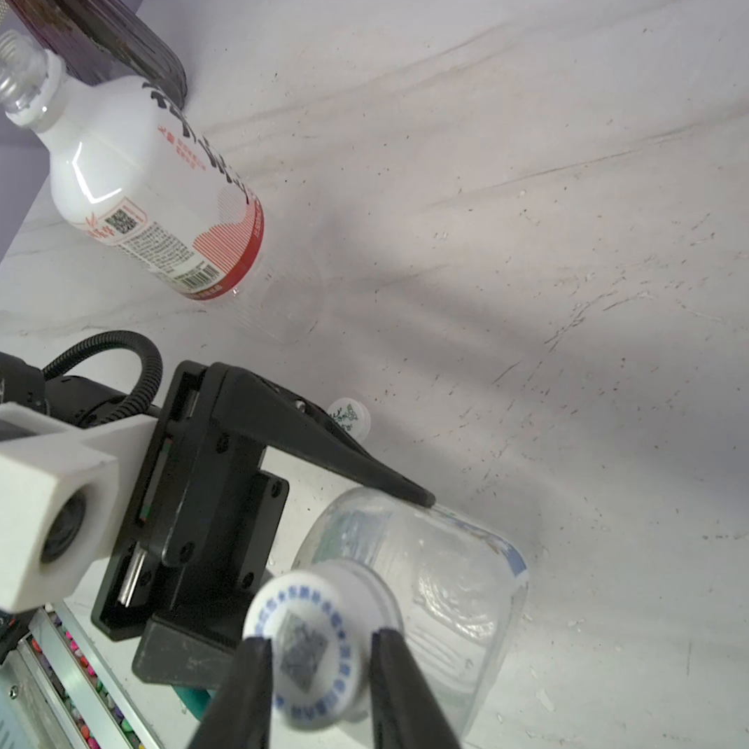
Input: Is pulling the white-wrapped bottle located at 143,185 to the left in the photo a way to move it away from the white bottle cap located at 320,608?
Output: yes
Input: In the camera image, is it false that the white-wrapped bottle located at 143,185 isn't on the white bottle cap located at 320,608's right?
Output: no
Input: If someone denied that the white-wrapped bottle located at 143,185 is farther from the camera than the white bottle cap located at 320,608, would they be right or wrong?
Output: wrong
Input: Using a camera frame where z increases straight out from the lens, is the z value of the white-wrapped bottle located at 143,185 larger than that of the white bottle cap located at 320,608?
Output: yes
